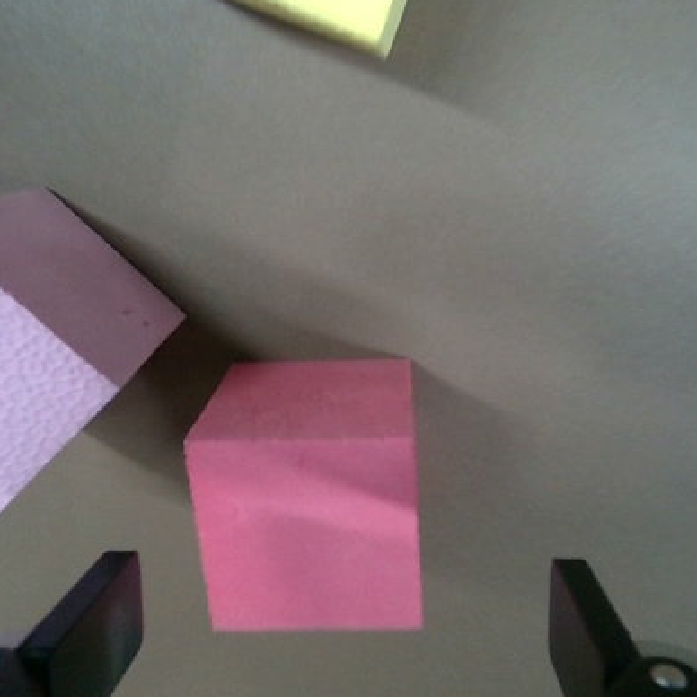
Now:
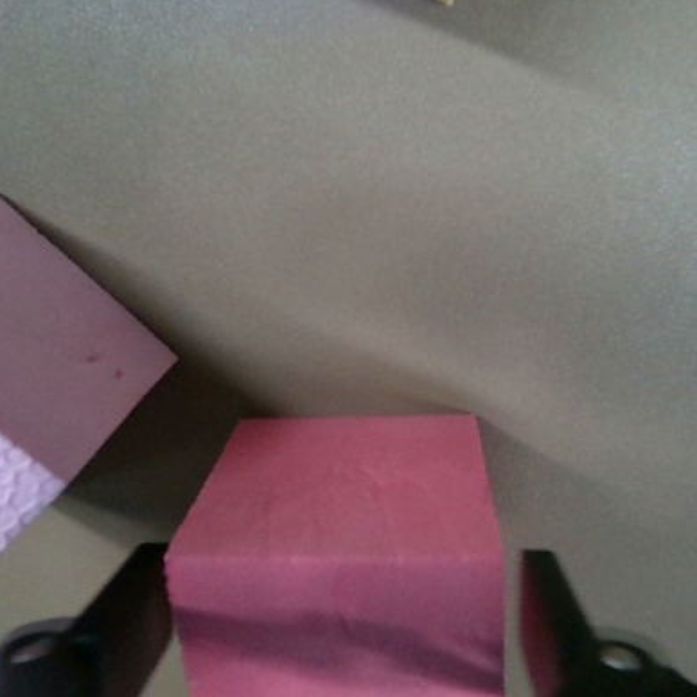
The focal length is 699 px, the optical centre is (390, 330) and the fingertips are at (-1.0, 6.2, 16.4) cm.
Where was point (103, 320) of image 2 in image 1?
[132, 286]
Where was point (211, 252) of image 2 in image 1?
[211, 236]
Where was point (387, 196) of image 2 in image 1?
[341, 196]
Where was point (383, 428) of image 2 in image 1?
[339, 368]
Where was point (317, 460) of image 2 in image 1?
[289, 388]
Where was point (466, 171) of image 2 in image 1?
[399, 177]
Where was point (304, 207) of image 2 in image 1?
[281, 203]
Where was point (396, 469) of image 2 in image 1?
[346, 393]
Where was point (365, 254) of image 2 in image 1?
[326, 238]
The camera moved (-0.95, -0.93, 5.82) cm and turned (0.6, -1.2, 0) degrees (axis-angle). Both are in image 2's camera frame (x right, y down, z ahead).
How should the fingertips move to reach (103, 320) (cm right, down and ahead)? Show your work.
Same point in image 1: (132, 286)
Lens distortion: small
With the camera's turn undone = (132, 286) rotated by (-0.6, 1.2, 0) degrees = (149, 294)
Parallax in x = 149 - 103 = 46 px
Pixels from centre = 149 - 390 = -241 px
Depth = (focal length · move right - pixels from centre · move ahead) / parallax = (699 · (-0.95) - (-241) · 5.82) / 46 = (-664.05 - (-1402.62)) / 46 = 738.57 / 46 = 16.1 cm
Right of the camera = (x - centre x) · depth / focal length = (103 - 390) · 16.1 / 699 = -6.6 cm
Down from the camera = (y - centre y) · depth / focal length = (320 - 330) · 16.1 / 699 = -0.2 cm
From the fingertips = (right, down, depth) - fingertips = (-6.6, -0.2, 16.1) - (-1.0, 6.2, 16.4) = (-5.6, -6.4, -0.3) cm
Between the fingers? no
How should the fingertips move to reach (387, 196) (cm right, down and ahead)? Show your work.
Same point in image 1: (341, 196)
Lens distortion: small
With the camera's turn undone = (341, 196) rotated by (-0.6, 1.2, 0) degrees = (356, 204)
Parallax in x = 356 - 387 = -31 px
Pixels from centre = 356 - 390 = -34 px
Depth = (focal length · move right - pixels from centre · move ahead) / parallax = (699 · (-0.95) - (-34) · 5.82) / (-31) = (-664.05 - (-197.88)) / (-31) = -466.17 / (-31) = 15.0 cm
Right of the camera = (x - centre x) · depth / focal length = (387 - 390) · 15.0 / 699 = -0.1 cm
Down from the camera = (y - centre y) · depth / focal length = (196 - 330) · 15.0 / 699 = -2.9 cm
From the fingertips = (right, down, depth) - fingertips = (-0.1, -2.9, 15.0) - (-1.0, 6.2, 16.4) = (0.9, -9.1, -1.4) cm
Between the fingers? no
